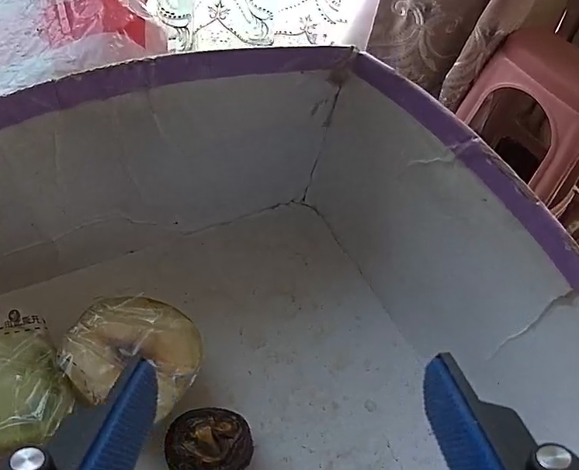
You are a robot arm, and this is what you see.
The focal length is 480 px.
What depth would a depth sensor at the camera report for the spot at pixel (551, 154)?

approx. 883 millimeters

how far the spot at pixel (523, 14) from the spot at pixel (571, 312)

approx. 889 millimeters

What depth would a depth sensor at the camera report for the spot at pixel (108, 242)?

approx. 248 millimeters

Give an estimate of the distance between the spot at pixel (551, 154) and the spot at pixel (108, 242).

approx. 921 millimeters

For this image, is the spot at pixel (145, 305) less than 100 millimeters away from the camera?

no

